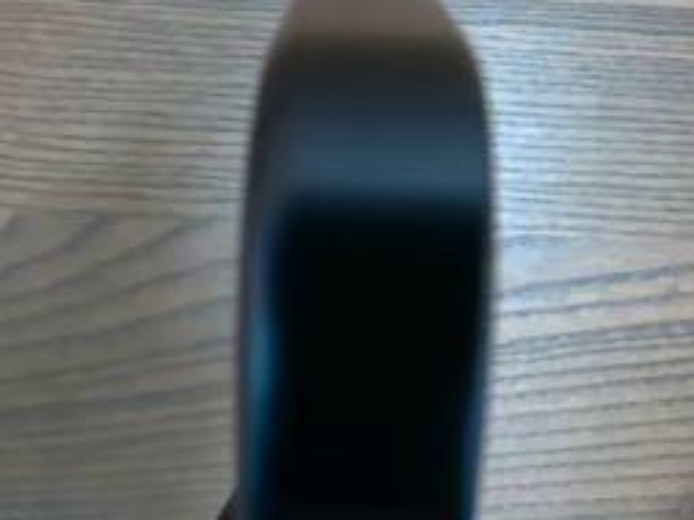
Q1. distance from camera to the surface at [100, 72]? (Unit: meters)
A1. Approximately 0.338m.

Q2. Not the pixel distance, the real one: how far is the surface at [662, 279] from the surface at [4, 221]? (Unit: meters)
A2. It comes to 0.258m.

Q3. The surface at [75, 155] is how far from the surface at [100, 72]? (Unit: meters)
A3. Just about 0.033m.

Q4. distance from camera to the surface at [64, 328]? (Unit: meters)
A4. It's 0.340m away.

Q5. is the camera less than 0.8m away from the surface at [45, 386]
Answer yes or no.
A5. yes

Q6. How far is the surface at [75, 155] from where the picture was taken? (Unit: meters)
A6. I'd say 0.338m.

Q7. Checking: how far is the surface at [535, 122] from the surface at [45, 386]? (Unit: meters)
A7. It's about 0.216m.

